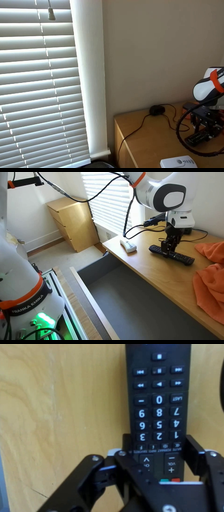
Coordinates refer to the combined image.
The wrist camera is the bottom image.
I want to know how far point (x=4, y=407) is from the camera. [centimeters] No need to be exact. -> Maybe 19 cm.
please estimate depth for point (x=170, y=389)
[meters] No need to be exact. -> It's about 0.13 m away.
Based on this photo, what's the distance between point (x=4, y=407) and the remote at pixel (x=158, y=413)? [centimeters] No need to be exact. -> 16 cm or so.
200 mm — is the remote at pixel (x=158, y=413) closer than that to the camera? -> Yes.
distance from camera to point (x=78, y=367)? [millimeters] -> I'd estimate 164 mm.
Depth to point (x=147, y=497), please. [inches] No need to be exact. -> Approximately 3 in.
